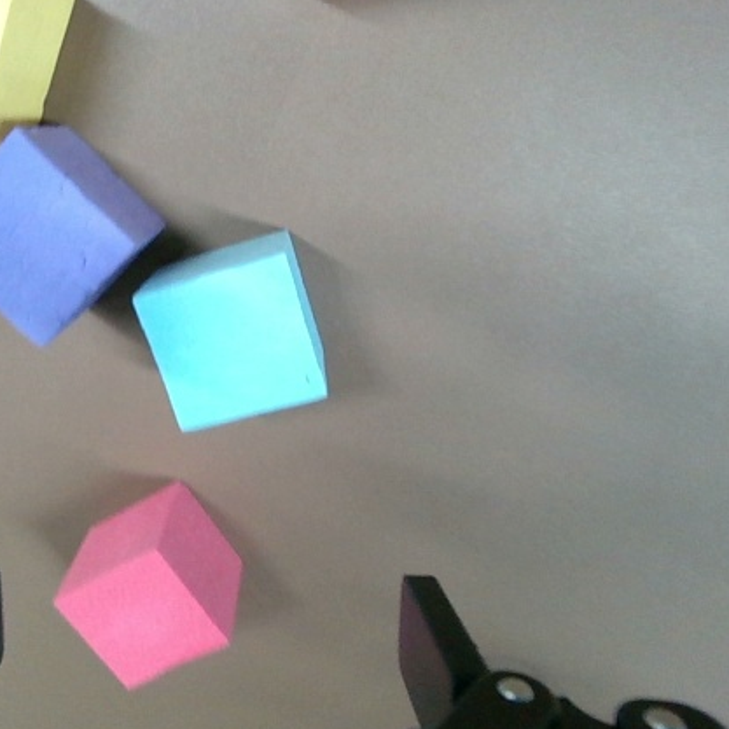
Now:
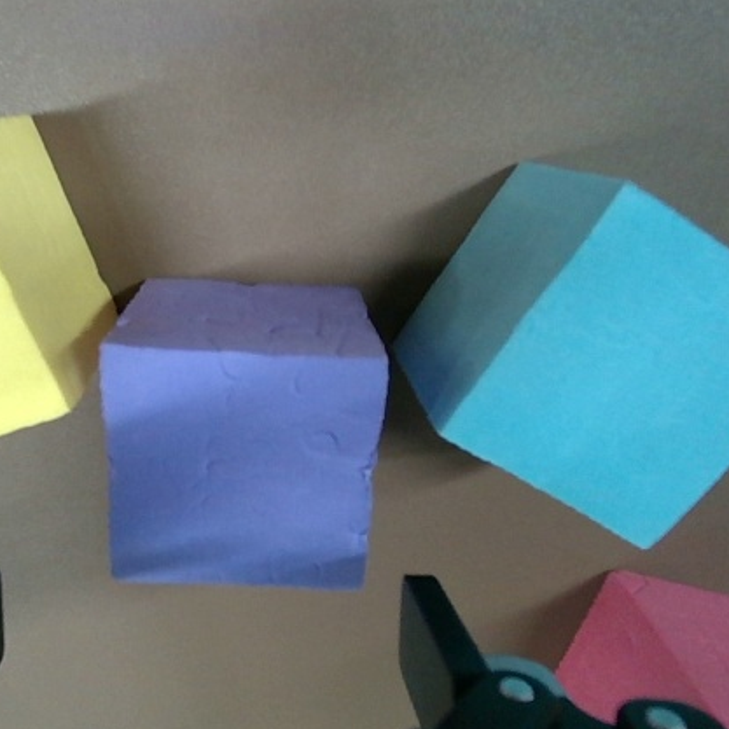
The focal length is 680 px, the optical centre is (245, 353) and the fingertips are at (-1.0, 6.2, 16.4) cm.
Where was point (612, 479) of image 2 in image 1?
[194, 383]
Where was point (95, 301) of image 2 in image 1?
[30, 111]
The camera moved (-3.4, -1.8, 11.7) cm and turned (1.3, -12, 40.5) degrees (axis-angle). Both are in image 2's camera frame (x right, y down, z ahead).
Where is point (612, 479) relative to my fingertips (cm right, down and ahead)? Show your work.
In image 1: (194, 383)
Lens distortion: small
Without the rotation = (194, 383) rotated by (-1.3, 12, -40.5) degrees = (363, 375)
Parallax in x = 363 - 612 = -249 px
Pixels from centre = 363 - 245 = 118 px
Depth = (focal length * move right - pixels from centre * move ahead) / parallax = (680 * (-3.4) - 118 * 11.7) / (-249) = (-2312 - 1380.6) / (-249) = -3692.6 / (-249) = 14.8 cm
Right of the camera = (x - centre x) * depth / focal length = (612 - 245) * 14.8 / 680 = 8.0 cm
Down from the camera = (y - centre y) * depth / focal length = (479 - 353) * 14.8 / 680 = 2.7 cm
Offset = (right, down, depth) - fingertips = (8.0, 2.7, 14.8) - (-1.0, 6.2, 16.4) = (9.0, -3.5, -1.6) cm
Between the fingers? no
